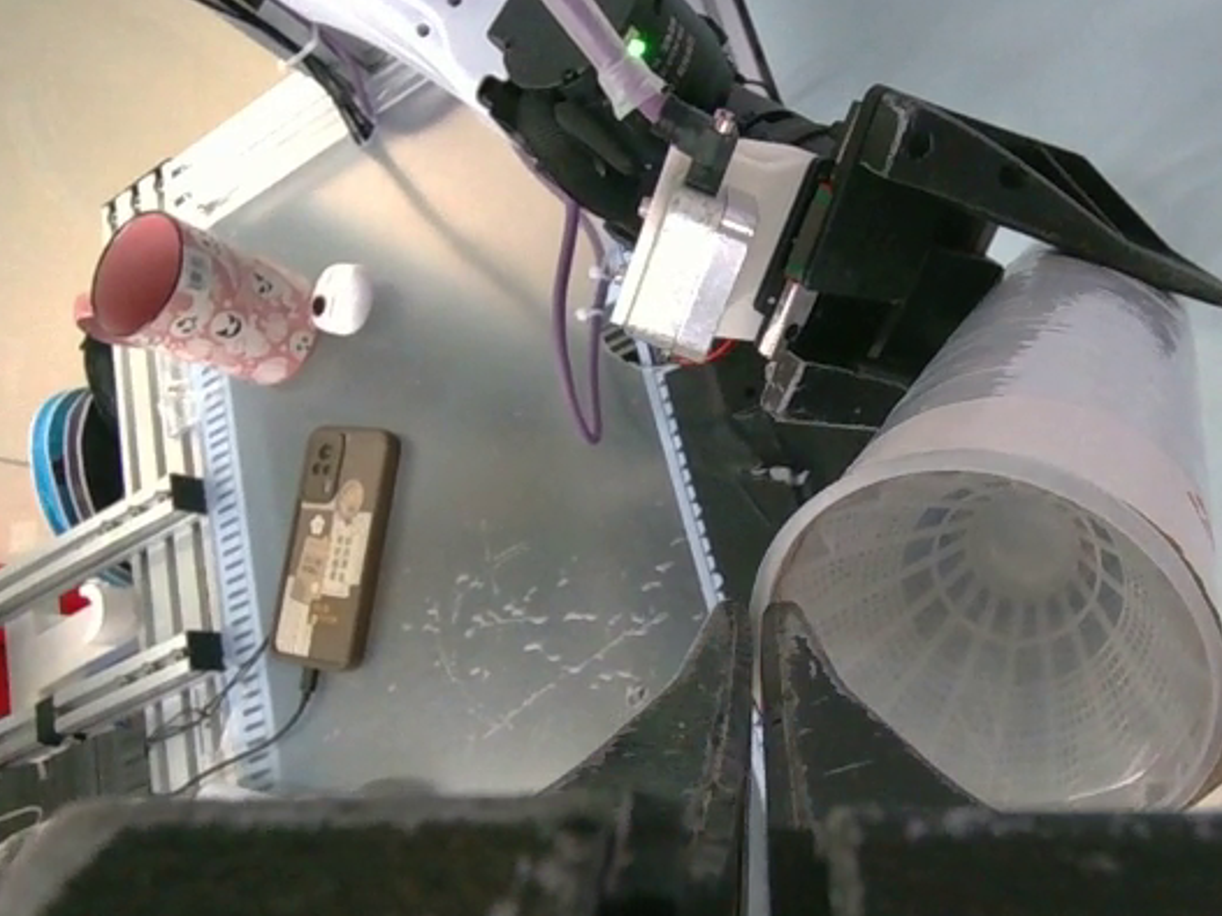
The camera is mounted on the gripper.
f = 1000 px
[request] to bring the shuttlecock to the pink mug, closer to camera or farther from camera?
[reply] farther
[request] Assuming the camera doesn't move, which way should the shuttlecock be pushed sideways so it sits in the horizontal centre of the image?
[reply] left
[request] is the pink mug less than 36 millimetres across
(yes/no)
[reply] no
[request] So in this shot, is the phone right or left of the shuttlecock?
[reply] left
[request] Would getting the shuttlecock to the phone involve moving it closer to the camera or farther from the camera?
[reply] farther
[request] Which direction in the image, down or up, should the shuttlecock be moved toward the pink mug?
[reply] up
[request] Which way, left or right, should the shuttlecock be dragged across the image to reach the pink mug?
[reply] left
